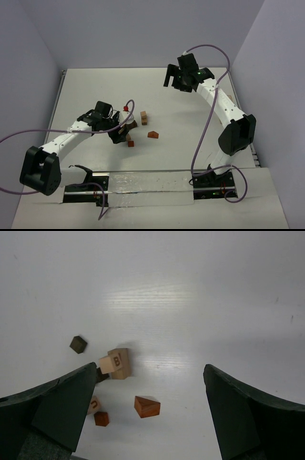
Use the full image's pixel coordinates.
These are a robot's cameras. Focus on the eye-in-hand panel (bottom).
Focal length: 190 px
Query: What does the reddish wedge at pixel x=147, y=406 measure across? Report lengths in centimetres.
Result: I'd say 3.7 cm.
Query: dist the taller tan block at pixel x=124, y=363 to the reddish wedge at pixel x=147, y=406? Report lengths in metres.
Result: Around 0.099 m, point to point.
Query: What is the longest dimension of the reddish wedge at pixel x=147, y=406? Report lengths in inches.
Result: I'd guess 2.1 in.
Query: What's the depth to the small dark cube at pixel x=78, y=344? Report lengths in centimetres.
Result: I'd estimate 41.8 cm.
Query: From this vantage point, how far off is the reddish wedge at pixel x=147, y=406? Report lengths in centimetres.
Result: 38.2 cm from the camera.
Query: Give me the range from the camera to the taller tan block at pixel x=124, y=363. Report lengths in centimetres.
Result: I'd say 38.3 cm.
